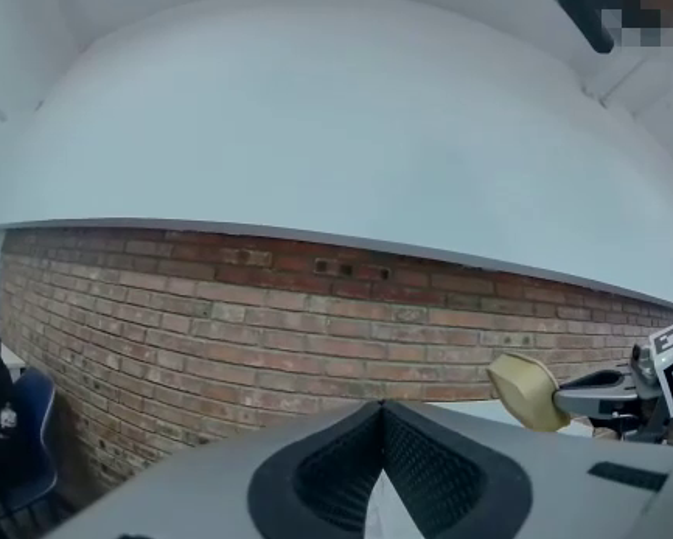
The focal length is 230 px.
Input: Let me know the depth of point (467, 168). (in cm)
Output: About 64.9 cm.
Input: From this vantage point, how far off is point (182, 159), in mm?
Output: About 672 mm.
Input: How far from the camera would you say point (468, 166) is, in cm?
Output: About 65.1 cm.
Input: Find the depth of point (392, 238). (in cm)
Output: About 59.2 cm.
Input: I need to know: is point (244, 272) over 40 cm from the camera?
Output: Yep.
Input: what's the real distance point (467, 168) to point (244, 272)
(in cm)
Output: About 77.3 cm.
